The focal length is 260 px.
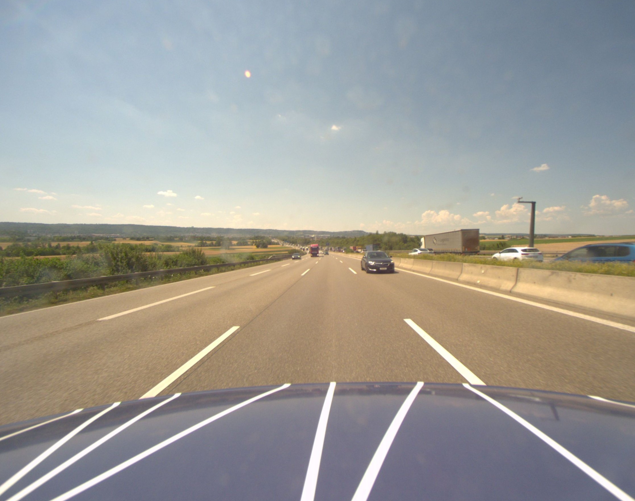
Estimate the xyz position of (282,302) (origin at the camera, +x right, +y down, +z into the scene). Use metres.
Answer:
(-1.12, 1.73, 8.62)

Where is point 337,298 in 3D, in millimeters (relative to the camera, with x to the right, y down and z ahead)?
(746, 1676, 9029)

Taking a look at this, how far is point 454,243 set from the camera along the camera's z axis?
36.5 metres

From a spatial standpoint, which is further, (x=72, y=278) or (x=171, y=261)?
(x=171, y=261)

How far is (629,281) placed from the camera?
5.29m

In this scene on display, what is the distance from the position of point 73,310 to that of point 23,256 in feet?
23.6

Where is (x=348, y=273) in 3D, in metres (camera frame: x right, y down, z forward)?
(2.21, 1.64, 17.98)

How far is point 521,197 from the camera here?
34.0m

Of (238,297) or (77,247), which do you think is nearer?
(238,297)

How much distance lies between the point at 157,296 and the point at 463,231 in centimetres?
3523

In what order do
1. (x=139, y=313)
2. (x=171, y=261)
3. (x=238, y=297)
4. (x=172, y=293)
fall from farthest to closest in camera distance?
(x=171, y=261) > (x=172, y=293) > (x=238, y=297) > (x=139, y=313)

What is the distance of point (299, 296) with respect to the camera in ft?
31.8

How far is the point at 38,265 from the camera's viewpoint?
44.0ft

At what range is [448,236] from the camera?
38.1m

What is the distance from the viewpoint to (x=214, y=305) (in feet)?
28.5

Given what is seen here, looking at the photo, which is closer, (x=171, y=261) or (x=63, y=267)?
(x=63, y=267)

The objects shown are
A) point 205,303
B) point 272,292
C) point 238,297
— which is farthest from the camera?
point 272,292

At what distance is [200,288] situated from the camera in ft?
43.7

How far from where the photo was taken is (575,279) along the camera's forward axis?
586 centimetres

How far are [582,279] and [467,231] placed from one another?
30564 mm

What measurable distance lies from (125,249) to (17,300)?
7501 mm

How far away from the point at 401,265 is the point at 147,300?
682 inches

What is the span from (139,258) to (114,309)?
1252 cm
